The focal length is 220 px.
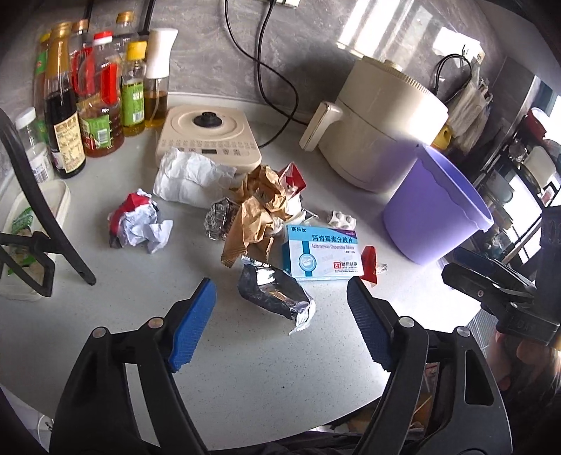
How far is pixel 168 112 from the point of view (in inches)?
13.69

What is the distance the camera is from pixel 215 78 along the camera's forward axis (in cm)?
37.2

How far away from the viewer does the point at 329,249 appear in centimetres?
25.6

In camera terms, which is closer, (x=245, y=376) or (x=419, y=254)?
(x=245, y=376)

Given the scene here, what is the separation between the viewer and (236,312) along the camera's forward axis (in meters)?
0.20

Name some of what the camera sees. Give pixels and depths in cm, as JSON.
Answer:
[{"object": "red-and-white paper ball", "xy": [137, 224], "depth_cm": 17.5}, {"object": "blister pack", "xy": [342, 220], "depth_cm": 30.9}, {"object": "red carton scrap", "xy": [368, 266], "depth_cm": 26.4}, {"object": "blue-and-white medicine box", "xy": [321, 254], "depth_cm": 25.0}, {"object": "air fryer", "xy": [379, 130], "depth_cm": 31.9}, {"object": "cream induction cooker", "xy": [210, 133], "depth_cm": 33.8}]

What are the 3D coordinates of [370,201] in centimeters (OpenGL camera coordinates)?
(18.3, 4.6, -41.0)

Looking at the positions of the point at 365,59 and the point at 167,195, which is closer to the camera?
the point at 167,195

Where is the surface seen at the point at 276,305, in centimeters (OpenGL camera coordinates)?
(-0.3, -6.7, -17.1)

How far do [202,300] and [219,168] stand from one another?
0.22m

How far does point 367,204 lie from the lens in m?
0.40

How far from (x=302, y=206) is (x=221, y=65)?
1.132 ft

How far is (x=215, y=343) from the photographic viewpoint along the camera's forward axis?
0.17m

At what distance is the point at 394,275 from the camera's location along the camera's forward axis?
0.30 meters

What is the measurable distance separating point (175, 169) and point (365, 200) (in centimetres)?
34.6

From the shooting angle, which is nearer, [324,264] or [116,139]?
[324,264]

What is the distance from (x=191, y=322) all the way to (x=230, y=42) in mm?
477

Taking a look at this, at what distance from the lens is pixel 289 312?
163 millimetres
